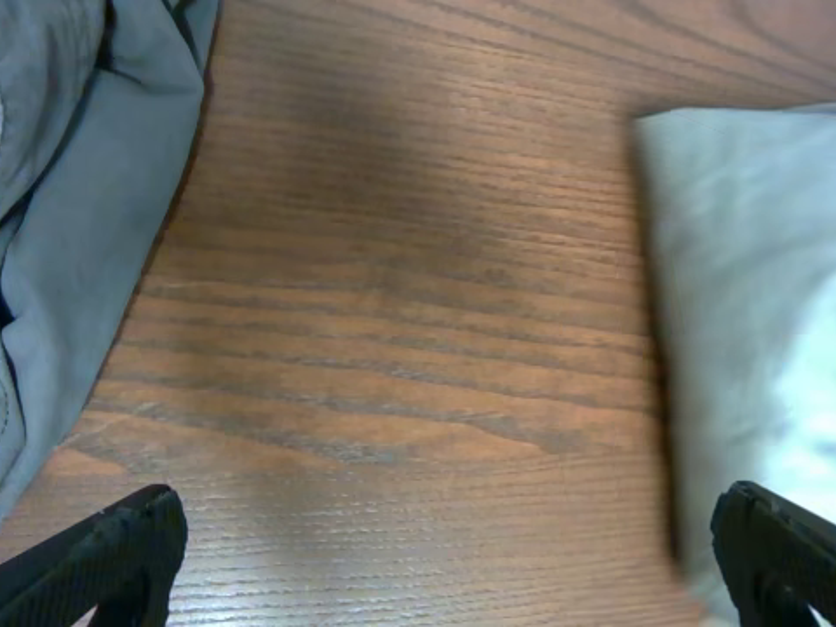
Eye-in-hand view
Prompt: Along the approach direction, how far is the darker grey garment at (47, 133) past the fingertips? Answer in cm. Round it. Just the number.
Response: 11

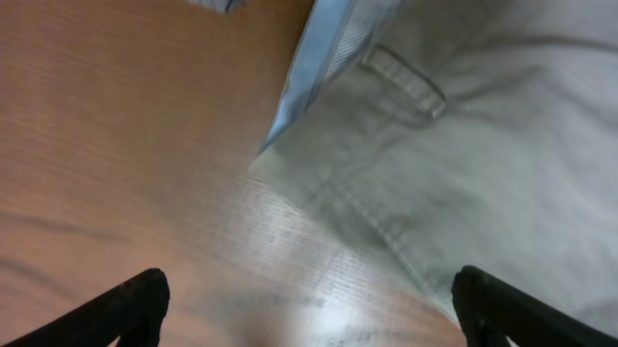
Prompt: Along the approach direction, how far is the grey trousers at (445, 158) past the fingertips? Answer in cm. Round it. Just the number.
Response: 10

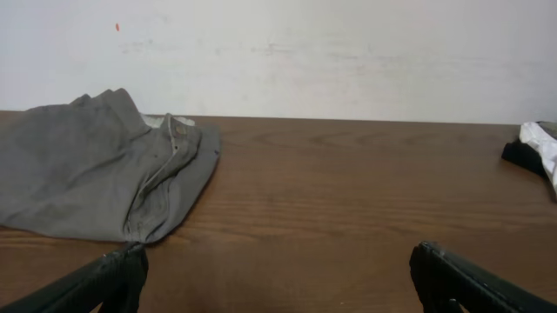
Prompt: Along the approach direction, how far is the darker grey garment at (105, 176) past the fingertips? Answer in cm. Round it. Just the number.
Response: 21

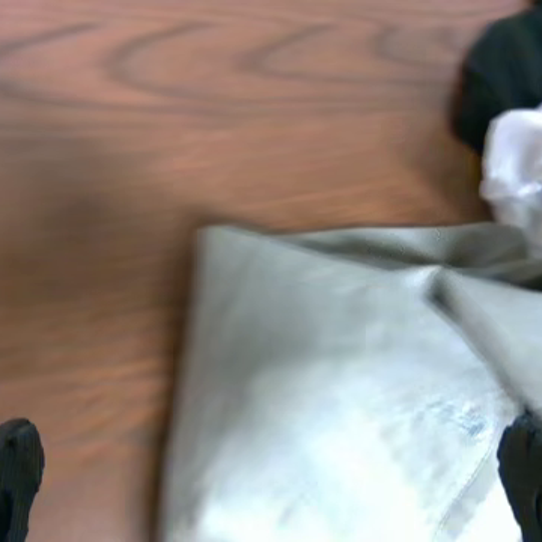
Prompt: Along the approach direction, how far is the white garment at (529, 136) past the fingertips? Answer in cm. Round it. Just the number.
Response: 34

